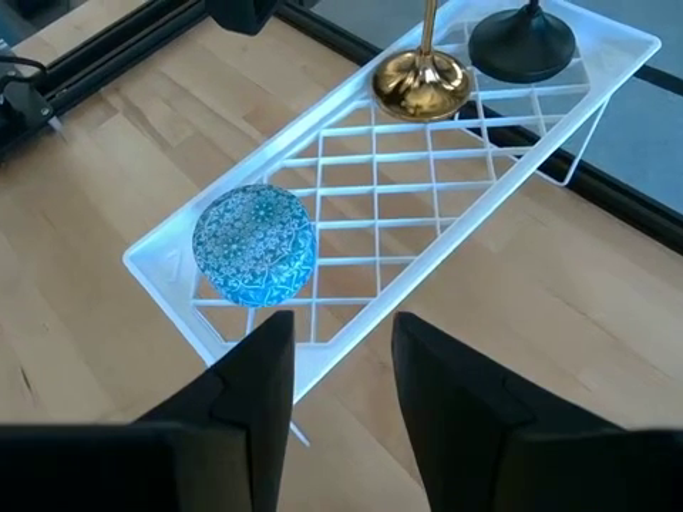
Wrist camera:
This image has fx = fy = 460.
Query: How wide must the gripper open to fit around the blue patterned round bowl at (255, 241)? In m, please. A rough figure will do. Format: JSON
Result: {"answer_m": 0.06}
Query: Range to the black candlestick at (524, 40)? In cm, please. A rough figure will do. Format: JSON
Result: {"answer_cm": 30}
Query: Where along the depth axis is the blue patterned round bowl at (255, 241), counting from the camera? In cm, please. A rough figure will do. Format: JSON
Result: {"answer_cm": 23}
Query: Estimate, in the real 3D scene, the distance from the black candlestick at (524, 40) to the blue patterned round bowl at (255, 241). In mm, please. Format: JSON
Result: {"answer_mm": 228}
